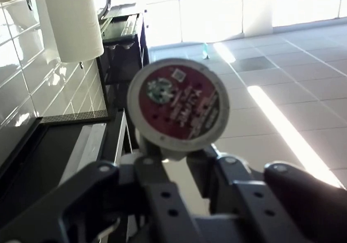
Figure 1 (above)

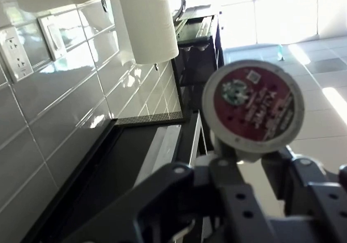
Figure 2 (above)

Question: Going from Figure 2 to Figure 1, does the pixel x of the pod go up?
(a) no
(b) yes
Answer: a

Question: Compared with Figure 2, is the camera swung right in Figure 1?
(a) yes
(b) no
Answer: a

